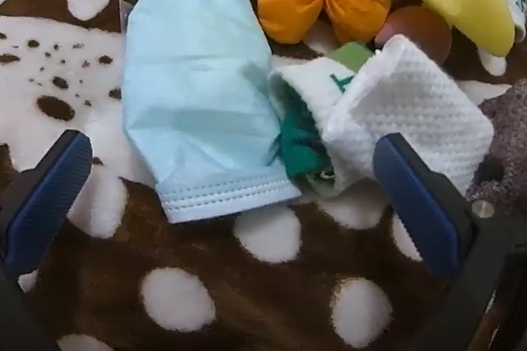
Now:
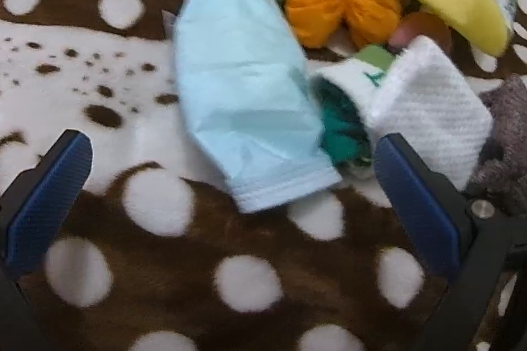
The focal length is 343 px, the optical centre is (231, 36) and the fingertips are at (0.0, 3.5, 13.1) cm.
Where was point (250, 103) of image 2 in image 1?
[195, 101]
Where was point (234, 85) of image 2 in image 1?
[180, 81]
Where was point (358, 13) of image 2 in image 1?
[338, 5]
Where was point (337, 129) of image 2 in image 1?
[294, 138]
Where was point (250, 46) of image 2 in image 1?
[206, 39]
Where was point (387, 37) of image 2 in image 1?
[374, 33]
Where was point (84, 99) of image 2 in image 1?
[39, 89]
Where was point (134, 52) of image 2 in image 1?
[93, 44]
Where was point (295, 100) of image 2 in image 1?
[246, 100]
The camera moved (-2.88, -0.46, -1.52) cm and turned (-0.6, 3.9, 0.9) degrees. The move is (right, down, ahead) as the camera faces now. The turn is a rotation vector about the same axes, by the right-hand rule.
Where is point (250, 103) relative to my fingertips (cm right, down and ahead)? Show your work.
Match in image 1: (195, 101)
Lens distortion: small
With the camera's turn undone = (195, 101) rotated by (0.6, -3.9, -0.9) degrees = (172, 99)
Disparity in x = 172 - 250 = -78 px
Pixels from centre = 172 - 231 = -59 px
Depth = (focal length * move right - pixels from centre * move ahead) / disparity = (343 * (-2.88) - (-59) * (-1.52)) / (-78) = (-987.84 - 89.68) / (-78) = -1077.52 / (-78) = 13.8 cm
Right of the camera = (x - centre x) * depth / focal length = (250 - 231) * 13.8 / 343 = 0.8 cm
Down from the camera = (y - centre y) * depth / focal length = (103 - 36) * 13.8 / 343 = 2.7 cm
From the fingertips = (right, down, depth) - fingertips = (0.8, 2.7, 13.8) - (0.0, 3.5, 13.1) = (0.8, -0.8, 0.7) cm
Between the fingers? maybe
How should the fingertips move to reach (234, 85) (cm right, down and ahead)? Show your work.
Match in image 1: (180, 81)
Lens distortion: small
With the camera's turn undone = (180, 81) rotated by (0.6, -3.9, -0.9) degrees = (157, 79)
Disparity in x = 157 - 234 = -77 px
Pixels from centre = 157 - 231 = -74 px
Depth = (focal length * move right - pixels from centre * move ahead) / disparity = (343 * (-2.88) - (-74) * (-1.52)) / (-77) = (-987.84 - 112.48) / (-77) = -1100.32 / (-77) = 14.3 cm
Right of the camera = (x - centre x) * depth / focal length = (234 - 231) * 14.3 / 343 = 0.1 cm
Down from the camera = (y - centre y) * depth / focal length = (85 - 36) * 14.3 / 343 = 2.0 cm
From the fingertips = (right, down, depth) - fingertips = (0.1, 2.0, 14.3) - (0.0, 3.5, 13.1) = (0.1, -1.5, 1.2) cm
Between the fingers? no
